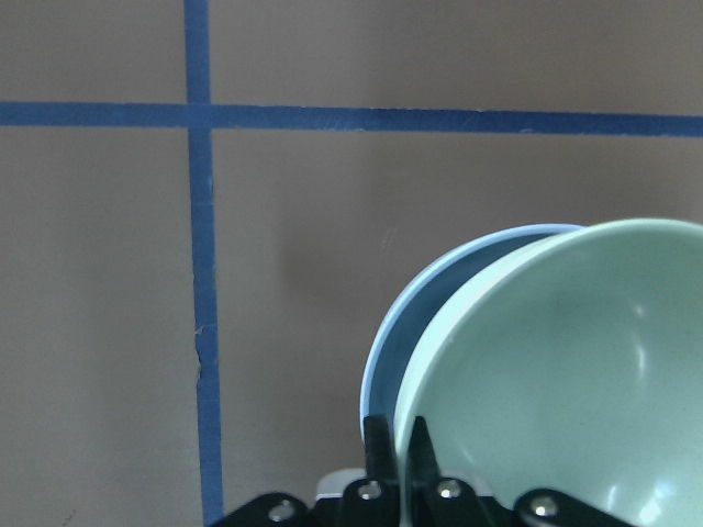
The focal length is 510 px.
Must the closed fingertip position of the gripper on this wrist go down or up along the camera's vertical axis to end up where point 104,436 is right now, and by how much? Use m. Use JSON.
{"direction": "down", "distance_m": 0.022}

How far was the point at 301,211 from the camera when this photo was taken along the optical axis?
226mm

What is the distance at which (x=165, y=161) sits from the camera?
218mm

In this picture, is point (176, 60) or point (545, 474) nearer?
point (545, 474)

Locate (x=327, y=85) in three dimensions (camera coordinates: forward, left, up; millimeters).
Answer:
(219, 11, 78)

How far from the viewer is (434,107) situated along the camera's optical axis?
0.223 m

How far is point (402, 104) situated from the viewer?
22.2cm

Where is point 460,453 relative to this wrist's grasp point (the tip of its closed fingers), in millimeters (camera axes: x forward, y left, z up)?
(16, -24, -8)

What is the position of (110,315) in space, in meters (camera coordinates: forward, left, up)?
(0.227, 0.109, -0.022)

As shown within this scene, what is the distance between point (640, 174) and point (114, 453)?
0.277 meters

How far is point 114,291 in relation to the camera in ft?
0.739

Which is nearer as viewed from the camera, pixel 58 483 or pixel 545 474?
pixel 545 474

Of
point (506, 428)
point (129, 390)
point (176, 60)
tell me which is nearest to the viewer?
point (506, 428)

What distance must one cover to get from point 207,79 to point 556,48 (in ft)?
0.498

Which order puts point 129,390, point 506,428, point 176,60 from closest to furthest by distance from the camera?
point 506,428 → point 176,60 → point 129,390

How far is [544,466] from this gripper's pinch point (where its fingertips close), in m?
0.063

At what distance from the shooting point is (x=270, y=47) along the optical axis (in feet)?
0.703

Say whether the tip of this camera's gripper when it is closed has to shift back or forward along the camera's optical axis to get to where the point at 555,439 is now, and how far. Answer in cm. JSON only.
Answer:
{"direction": "forward", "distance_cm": 2.4}

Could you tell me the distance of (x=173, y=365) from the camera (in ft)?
0.762

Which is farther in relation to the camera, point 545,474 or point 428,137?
point 428,137

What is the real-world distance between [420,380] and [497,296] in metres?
0.044

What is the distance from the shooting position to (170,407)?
0.773 ft

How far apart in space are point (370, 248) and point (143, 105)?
0.375 ft

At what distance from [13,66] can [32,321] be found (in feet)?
0.353

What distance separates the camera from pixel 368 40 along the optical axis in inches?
8.54

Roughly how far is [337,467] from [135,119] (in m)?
0.183

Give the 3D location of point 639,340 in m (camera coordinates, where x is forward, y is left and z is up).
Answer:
(0.176, -0.099, -0.026)
